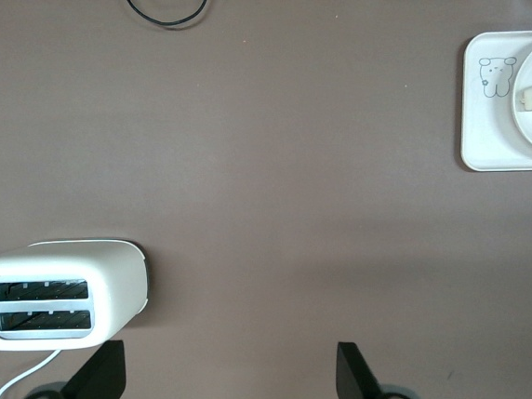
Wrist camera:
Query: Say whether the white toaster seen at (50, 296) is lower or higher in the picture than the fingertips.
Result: higher
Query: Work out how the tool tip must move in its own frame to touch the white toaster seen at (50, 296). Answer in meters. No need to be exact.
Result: 0.27 m to the left, 0.06 m down and 0.33 m forward
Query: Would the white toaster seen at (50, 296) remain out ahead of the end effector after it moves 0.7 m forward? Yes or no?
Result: no
